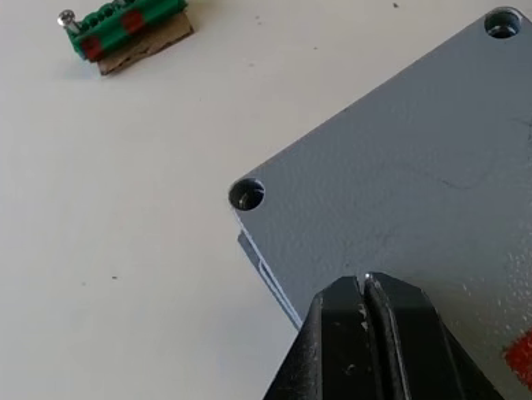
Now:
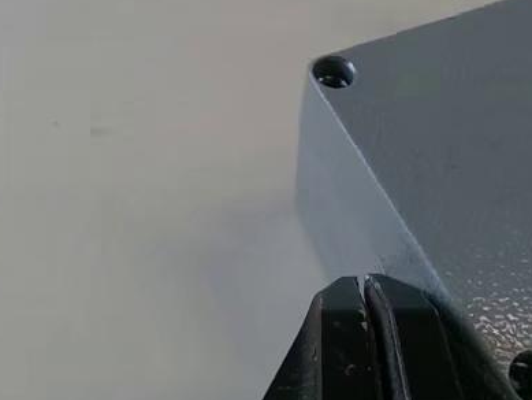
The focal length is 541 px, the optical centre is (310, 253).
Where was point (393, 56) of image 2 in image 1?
[297, 210]
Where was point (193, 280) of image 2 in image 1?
[231, 388]
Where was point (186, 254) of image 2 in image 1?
[220, 367]
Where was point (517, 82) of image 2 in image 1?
[411, 194]
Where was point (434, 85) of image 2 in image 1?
[337, 227]
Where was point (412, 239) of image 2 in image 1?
hidden
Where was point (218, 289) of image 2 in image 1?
[253, 390]
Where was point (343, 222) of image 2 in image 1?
hidden
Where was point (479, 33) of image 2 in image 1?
[368, 153]
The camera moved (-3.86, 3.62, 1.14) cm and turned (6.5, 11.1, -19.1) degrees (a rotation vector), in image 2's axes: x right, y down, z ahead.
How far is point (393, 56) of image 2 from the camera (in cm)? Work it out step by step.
In image 1: (297, 210)
Lens distortion: small
Without the rotation = (297, 210) rotated by (-6.5, -11.1, 19.1) degrees = (197, 251)
Disparity in x = 197 - 393 = -196 px
Pixels from centre = 197 - 310 = -113 px
Depth = (focal length * move right - pixels from centre * move ahead) / disparity = (541 * (-3.86) - (-113) * 1.14) / (-196) = (-2088.26 - (-128.82)) / (-196) = -1959.44 / (-196) = 10.0 cm
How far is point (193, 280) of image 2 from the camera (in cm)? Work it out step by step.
In image 1: (231, 388)
Lens distortion: small
Without the rotation = (231, 388) rotated by (-6.5, -11.1, 19.1) degrees = (61, 409)
Disparity in x = 61 - 193 = -132 px
Pixels from centre = 61 - 310 = -249 px
Depth = (focal length * move right - pixels from centre * move ahead) / disparity = (541 * (-3.86) - (-249) * 1.14) / (-132) = (-2088.26 - (-283.86)) / (-132) = -1804.4 / (-132) = 13.7 cm
